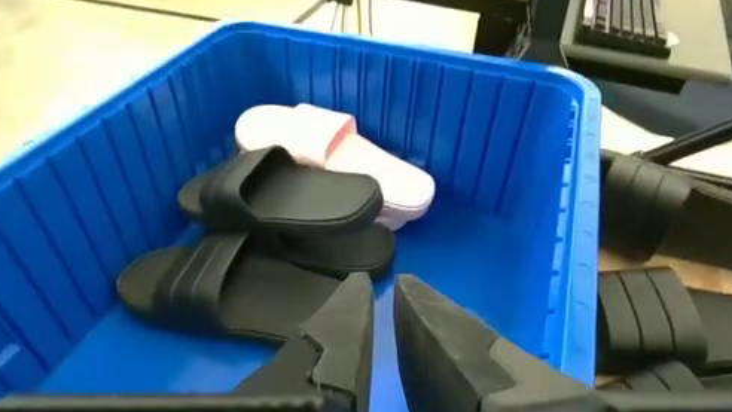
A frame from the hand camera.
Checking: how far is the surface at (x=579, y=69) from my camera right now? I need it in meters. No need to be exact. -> Around 0.91 m.
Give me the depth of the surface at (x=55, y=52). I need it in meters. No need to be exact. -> Roughly 2.80 m from the viewpoint.
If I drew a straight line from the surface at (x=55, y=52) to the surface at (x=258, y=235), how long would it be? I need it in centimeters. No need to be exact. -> Estimated: 307 cm.
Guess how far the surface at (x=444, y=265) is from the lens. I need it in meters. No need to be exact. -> Its depth is about 0.56 m.
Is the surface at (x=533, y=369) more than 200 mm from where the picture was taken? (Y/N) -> N
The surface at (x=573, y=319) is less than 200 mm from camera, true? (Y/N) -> N
